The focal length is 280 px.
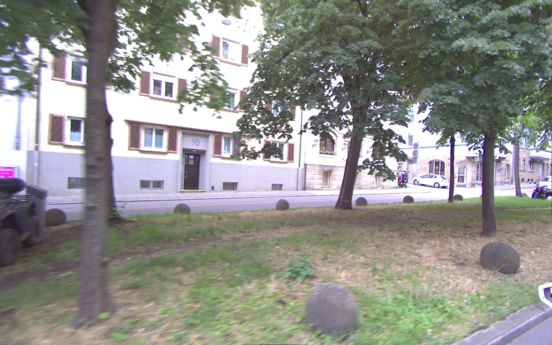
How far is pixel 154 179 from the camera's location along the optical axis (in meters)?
17.0

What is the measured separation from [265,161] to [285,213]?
40.5 ft

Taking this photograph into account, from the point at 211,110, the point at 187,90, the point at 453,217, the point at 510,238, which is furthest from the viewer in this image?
the point at 453,217

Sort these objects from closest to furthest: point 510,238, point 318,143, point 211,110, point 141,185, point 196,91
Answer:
1. point 196,91
2. point 211,110
3. point 510,238
4. point 141,185
5. point 318,143

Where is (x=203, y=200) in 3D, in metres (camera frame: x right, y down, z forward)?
(-3.47, 1.18, 13.25)

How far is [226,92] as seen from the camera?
11.8 feet

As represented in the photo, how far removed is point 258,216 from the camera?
23.3 ft

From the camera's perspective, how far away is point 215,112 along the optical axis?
405 cm

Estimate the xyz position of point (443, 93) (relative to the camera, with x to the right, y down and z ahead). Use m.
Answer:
(2.42, -1.14, 4.14)

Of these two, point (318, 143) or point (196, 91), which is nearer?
point (196, 91)

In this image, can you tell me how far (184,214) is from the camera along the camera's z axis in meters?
6.87

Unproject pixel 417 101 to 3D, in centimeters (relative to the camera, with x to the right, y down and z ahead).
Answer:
(227, -115, 462)

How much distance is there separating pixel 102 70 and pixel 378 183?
26295 millimetres

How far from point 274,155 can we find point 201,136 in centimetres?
1062

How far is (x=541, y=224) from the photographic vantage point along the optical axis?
769cm

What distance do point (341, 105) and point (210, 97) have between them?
3047mm

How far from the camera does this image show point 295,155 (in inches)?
845

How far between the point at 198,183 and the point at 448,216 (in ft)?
46.7

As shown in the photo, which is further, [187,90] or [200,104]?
[187,90]

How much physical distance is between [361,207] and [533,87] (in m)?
6.50

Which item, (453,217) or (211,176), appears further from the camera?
(211,176)

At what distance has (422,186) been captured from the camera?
30564mm

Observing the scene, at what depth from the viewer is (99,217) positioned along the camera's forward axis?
6366mm
